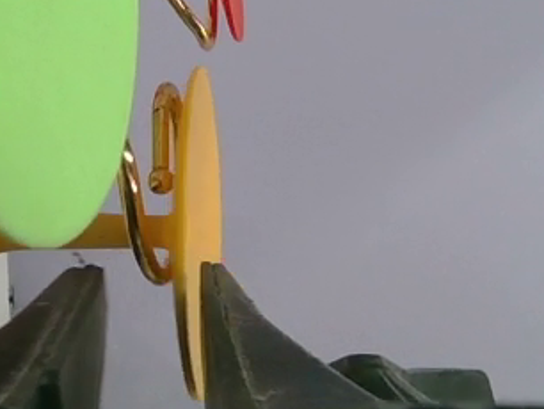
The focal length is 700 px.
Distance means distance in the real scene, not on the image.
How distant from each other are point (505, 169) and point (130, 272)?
1.492 ft

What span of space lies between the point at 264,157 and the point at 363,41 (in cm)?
17.6

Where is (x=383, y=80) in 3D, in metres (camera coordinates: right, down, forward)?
(0.126, -0.143, 0.829)

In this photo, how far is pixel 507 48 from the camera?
819 mm

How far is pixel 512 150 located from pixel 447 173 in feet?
0.25

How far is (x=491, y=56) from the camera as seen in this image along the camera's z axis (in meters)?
0.82

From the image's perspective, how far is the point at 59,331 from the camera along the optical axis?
9.8 cm

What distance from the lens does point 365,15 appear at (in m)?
0.82

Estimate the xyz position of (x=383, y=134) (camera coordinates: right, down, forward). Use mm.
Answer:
(127, -82, 838)

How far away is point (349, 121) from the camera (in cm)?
83.7

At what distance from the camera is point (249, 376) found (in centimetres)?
8.5

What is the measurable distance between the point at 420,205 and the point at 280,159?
173 mm

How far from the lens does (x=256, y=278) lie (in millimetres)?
868

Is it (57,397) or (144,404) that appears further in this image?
(144,404)

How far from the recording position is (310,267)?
864 mm

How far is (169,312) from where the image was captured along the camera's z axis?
839 millimetres

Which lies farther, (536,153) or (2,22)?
(536,153)

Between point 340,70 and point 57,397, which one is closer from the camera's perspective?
point 57,397

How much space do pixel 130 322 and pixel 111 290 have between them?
0.05m

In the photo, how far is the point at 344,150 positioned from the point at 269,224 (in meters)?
0.13

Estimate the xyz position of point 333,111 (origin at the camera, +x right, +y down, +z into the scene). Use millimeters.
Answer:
(70, -110, 835)
